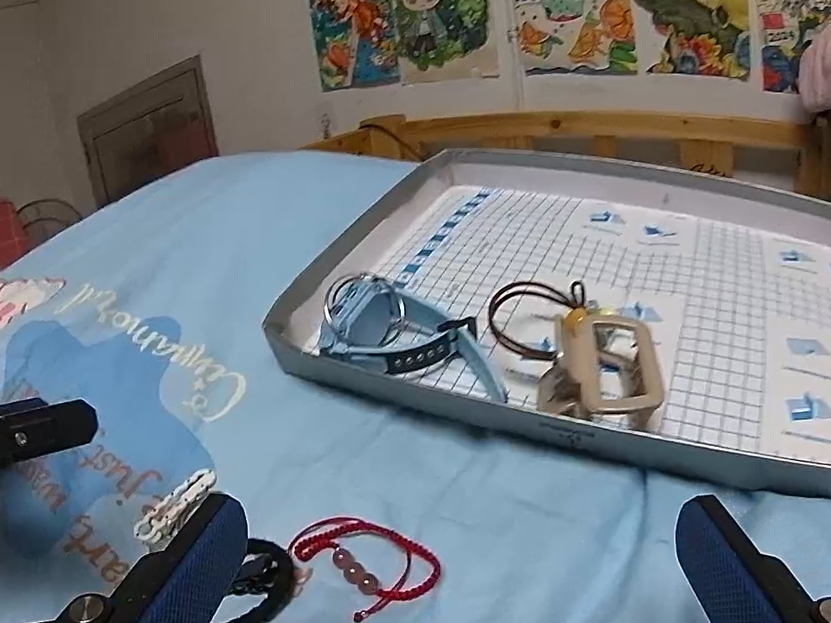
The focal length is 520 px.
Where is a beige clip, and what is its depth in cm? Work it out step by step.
Location: (568, 389)
Edges: (556, 359), (661, 376)
Size in the image = sqrt((661 - 556)^2 + (376 - 359)^2) = 106 px
True size ≈ 4.8 cm
Depth = focal length * true size / size in the image = 520 * 4.8 / 106 = 23.5 cm
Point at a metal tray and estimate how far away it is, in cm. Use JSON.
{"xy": [717, 203], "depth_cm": 35.1}
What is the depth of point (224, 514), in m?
0.094
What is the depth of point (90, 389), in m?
0.267
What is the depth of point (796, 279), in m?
0.289
